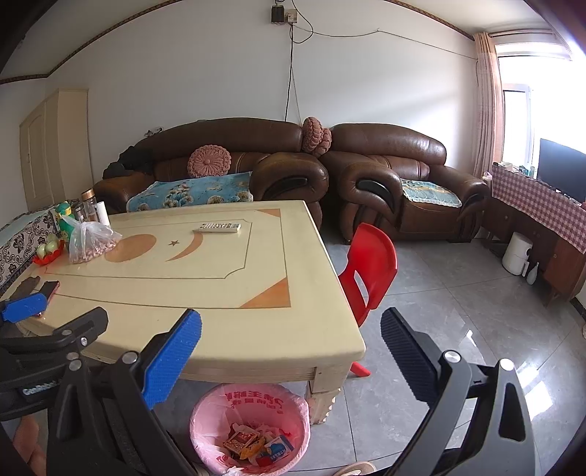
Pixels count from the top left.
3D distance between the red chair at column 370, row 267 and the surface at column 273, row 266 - 0.306 meters
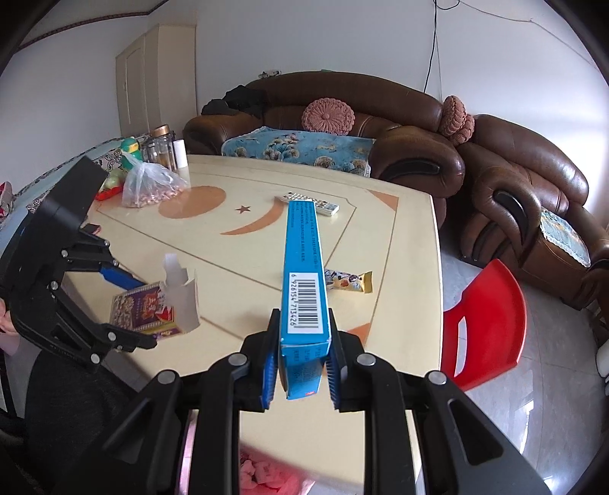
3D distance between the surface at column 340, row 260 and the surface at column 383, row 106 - 1.463 meters
